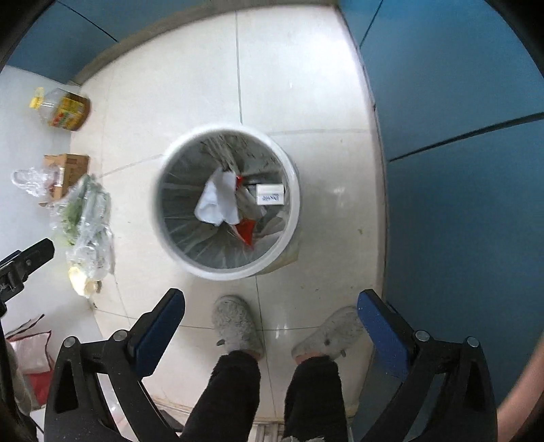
**Question:** is the camera less than 200 millimetres away from the point at column 256, row 112
**Answer:** No

**Question:** Find the difference in distance from the camera, the point at column 97, row 181 versus the point at column 391, row 285. In mm, please. Tell me briefly.
**Answer:** About 107 millimetres further away.

**Question:** Camera distance of the point at column 126, row 155? In mm, please. Tell me briefly.
**Answer:** It's about 556 millimetres away.

